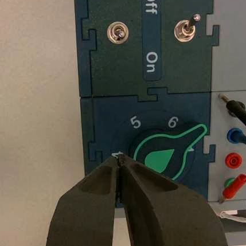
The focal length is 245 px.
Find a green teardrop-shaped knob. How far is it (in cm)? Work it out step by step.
Location: (166, 156)
Edge pixels: (150, 152), (169, 162)
Apparent size = sqrt((169 - 150)**2 + (162 - 152)**2) = 21 px
Physical size ~ 1.7 cm
Distance from the camera = focal length * physical size / apparent size = 245 * 1.7 / 21 = 19.8 cm
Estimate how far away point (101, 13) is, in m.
0.190
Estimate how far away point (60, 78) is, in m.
0.283
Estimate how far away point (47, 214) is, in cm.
31.1
